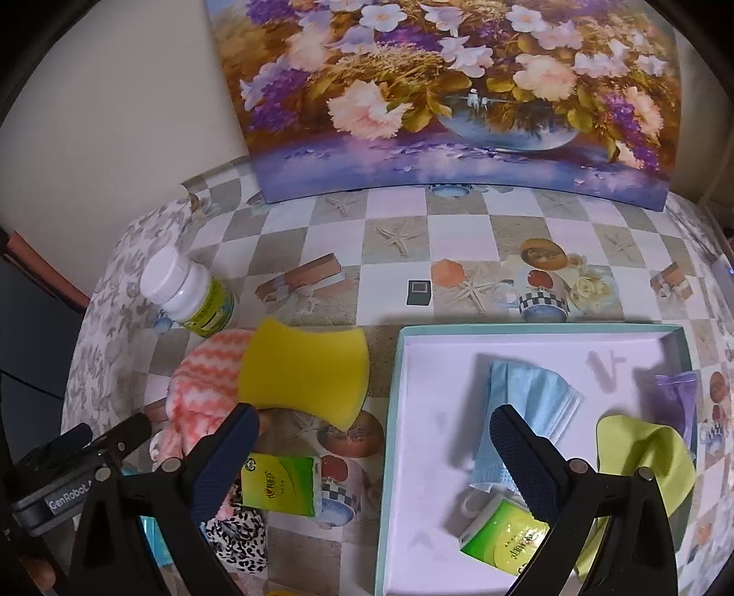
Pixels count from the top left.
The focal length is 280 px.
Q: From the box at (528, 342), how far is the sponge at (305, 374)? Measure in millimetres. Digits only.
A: 175
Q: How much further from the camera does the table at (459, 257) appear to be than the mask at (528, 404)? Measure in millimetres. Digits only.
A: 85
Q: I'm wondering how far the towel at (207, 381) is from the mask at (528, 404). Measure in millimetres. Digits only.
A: 251
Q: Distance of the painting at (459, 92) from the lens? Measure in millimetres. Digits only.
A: 207
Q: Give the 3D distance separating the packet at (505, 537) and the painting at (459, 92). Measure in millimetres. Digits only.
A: 385
